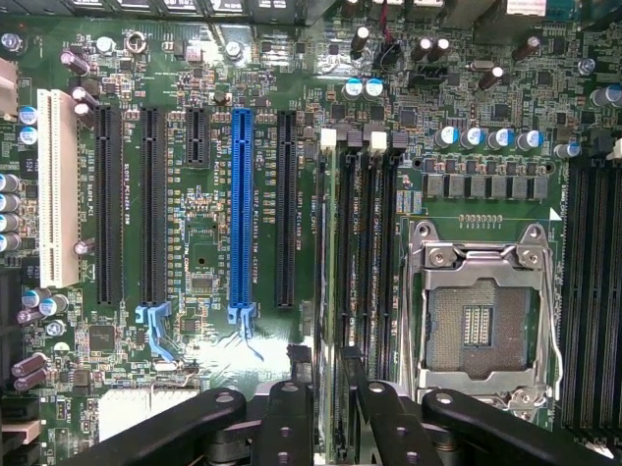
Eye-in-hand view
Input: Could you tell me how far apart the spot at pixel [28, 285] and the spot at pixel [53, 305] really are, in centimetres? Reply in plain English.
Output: distance from the spot at pixel [28, 285] to the spot at pixel [53, 305] is roughly 1.7 cm
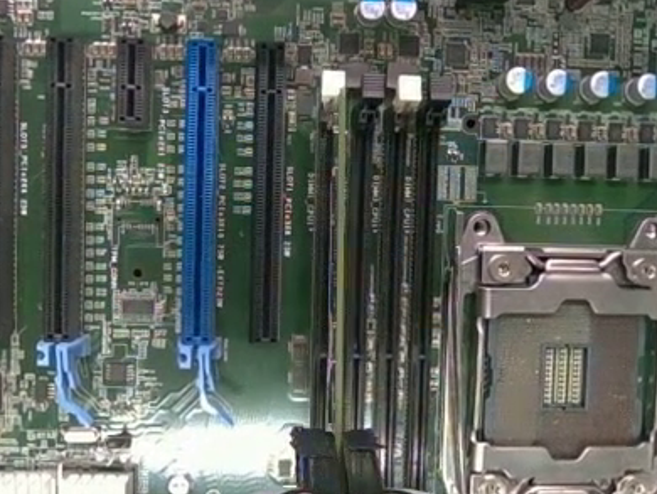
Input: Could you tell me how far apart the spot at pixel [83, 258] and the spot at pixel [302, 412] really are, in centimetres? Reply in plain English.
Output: distance from the spot at pixel [83, 258] to the spot at pixel [302, 412] is roughly 8.4 cm
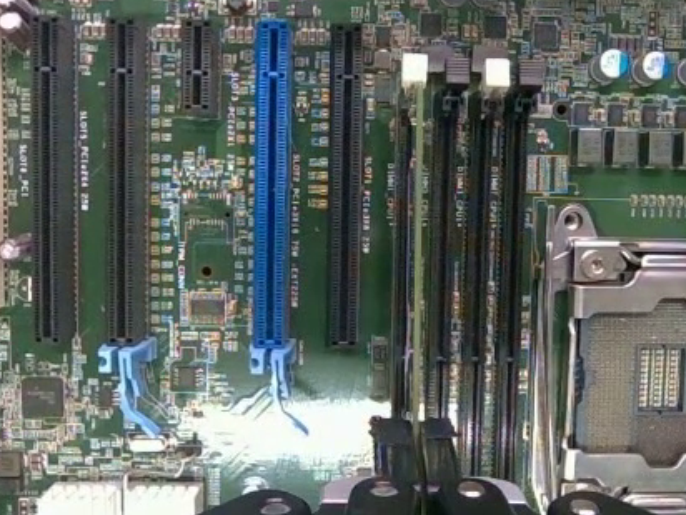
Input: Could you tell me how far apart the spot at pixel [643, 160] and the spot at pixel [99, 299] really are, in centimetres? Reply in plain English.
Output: distance from the spot at pixel [643, 160] to the spot at pixel [99, 299] is roughly 16.4 cm
